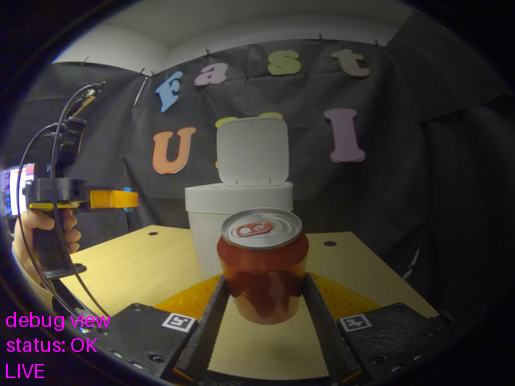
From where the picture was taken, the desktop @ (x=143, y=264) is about 49.5 centimeters away.
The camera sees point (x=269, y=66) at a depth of 80.6 centimeters.
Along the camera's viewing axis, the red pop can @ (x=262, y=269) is 9.3 centimeters out.
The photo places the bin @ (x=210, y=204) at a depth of 30.2 centimeters.
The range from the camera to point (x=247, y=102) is 84.3 centimeters.
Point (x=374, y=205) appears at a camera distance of 70.2 centimeters.
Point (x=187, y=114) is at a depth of 93.3 centimeters.
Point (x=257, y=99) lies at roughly 83.1 centimeters from the camera.
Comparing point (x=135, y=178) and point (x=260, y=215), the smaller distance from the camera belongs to point (x=260, y=215).
